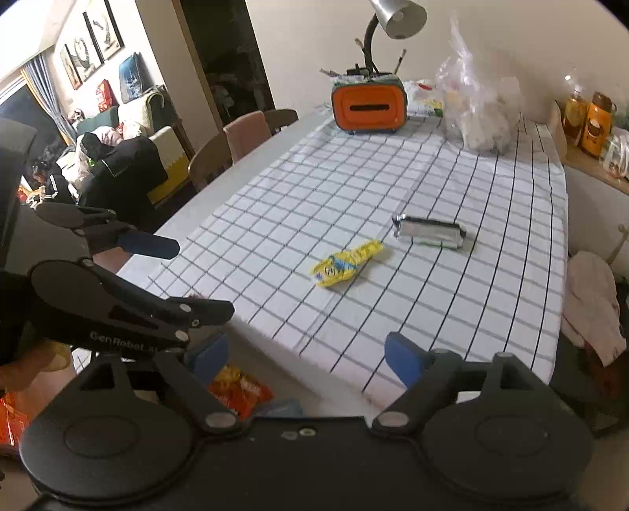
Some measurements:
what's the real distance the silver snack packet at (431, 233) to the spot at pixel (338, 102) Best guess: 44.1cm.
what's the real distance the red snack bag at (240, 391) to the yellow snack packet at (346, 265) Best guess: 23.7cm.
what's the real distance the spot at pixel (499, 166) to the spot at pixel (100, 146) Best guess: 252.9cm.
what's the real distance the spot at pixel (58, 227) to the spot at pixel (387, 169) Best guess: 59.5cm.
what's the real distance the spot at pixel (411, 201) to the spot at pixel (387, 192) Best guess: 5.4cm.
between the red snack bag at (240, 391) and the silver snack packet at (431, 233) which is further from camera It would be the silver snack packet.
